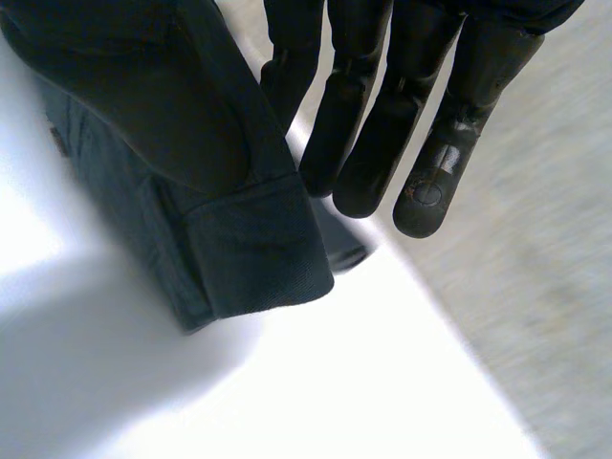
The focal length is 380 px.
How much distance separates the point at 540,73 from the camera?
50.6 centimetres

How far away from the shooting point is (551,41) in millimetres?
498

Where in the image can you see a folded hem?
[259, 259]
